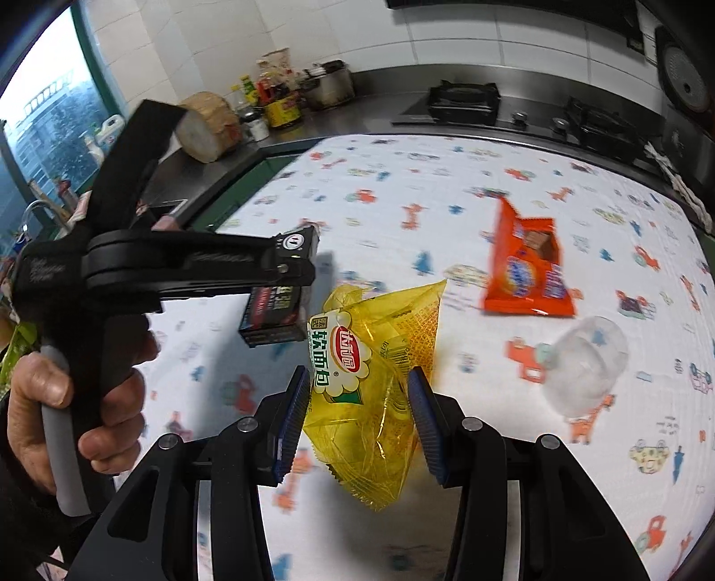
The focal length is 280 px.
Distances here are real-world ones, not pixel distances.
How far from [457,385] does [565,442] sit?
94 mm

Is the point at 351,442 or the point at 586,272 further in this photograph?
the point at 586,272

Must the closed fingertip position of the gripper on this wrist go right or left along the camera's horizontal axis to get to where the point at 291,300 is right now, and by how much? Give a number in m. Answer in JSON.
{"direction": "left", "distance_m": 0.044}

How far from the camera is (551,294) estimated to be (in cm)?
18.0

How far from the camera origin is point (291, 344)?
236 millimetres

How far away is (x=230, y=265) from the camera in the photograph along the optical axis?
0.10m

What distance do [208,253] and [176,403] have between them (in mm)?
222

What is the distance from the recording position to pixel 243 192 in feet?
2.52

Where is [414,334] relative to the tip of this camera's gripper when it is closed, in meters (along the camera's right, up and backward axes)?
(0.027, 0.022, -0.002)

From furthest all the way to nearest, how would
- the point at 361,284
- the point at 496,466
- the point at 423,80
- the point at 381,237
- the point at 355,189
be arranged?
the point at 423,80
the point at 355,189
the point at 381,237
the point at 361,284
the point at 496,466

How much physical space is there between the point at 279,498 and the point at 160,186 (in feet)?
4.10

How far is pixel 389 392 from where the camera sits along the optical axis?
123 millimetres

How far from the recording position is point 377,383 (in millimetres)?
123

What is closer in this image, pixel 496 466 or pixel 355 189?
pixel 496 466

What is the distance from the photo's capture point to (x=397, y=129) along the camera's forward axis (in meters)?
0.55

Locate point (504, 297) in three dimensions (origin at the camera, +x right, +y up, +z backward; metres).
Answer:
(0.116, 0.005, -0.193)

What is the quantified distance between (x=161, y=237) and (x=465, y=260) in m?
0.24

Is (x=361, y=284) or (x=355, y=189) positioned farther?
(x=355, y=189)

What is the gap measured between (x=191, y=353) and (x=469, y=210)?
352 millimetres

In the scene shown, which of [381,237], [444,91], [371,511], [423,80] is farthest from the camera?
[423,80]

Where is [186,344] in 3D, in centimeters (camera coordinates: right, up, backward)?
(-19.7, -4.7, -27.3)

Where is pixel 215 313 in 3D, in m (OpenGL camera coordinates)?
(-0.164, -0.012, -0.289)

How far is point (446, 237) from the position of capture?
0.27 metres

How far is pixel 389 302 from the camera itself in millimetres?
135

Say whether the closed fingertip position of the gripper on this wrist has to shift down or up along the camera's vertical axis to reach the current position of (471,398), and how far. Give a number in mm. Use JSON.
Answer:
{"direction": "down", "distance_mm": 28}

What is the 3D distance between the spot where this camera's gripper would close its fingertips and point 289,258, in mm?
86

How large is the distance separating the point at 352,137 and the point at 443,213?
0.37 m
